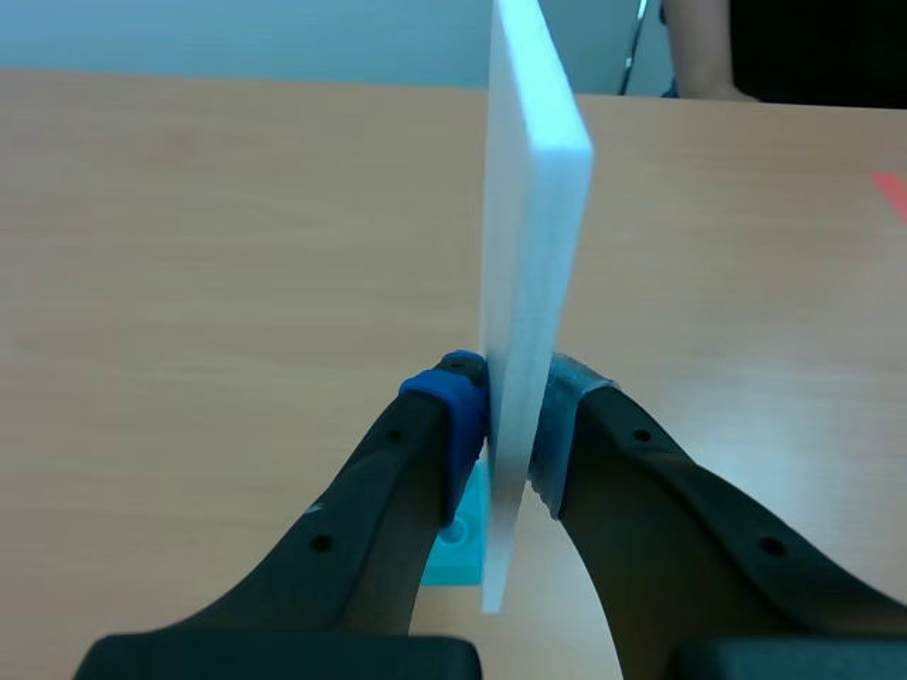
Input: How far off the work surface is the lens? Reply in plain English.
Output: The camera is 210 millimeters above the work surface.
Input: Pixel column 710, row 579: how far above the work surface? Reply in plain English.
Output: Measured up from the work surface, pixel column 710, row 579 is at 142 millimeters.
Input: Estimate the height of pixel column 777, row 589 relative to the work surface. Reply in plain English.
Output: Measured up from the work surface, pixel column 777, row 589 is at 151 millimeters.
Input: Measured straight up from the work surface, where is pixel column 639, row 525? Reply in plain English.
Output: Relative to the work surface, the height of pixel column 639, row 525 is 130 millimeters.
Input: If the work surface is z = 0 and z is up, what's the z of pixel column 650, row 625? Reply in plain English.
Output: Measured up from the work surface, pixel column 650, row 625 is at 122 millimeters.
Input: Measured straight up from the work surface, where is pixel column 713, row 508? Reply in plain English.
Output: Pixel column 713, row 508 is 144 millimeters above the work surface.
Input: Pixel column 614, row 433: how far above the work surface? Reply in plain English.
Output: Relative to the work surface, the height of pixel column 614, row 433 is 134 millimeters.
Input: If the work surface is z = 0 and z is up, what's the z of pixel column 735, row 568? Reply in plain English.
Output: Relative to the work surface, the height of pixel column 735, row 568 is 148 millimeters.
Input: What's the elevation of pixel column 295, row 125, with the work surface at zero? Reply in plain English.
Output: Measured up from the work surface, pixel column 295, row 125 is at 0 millimeters.
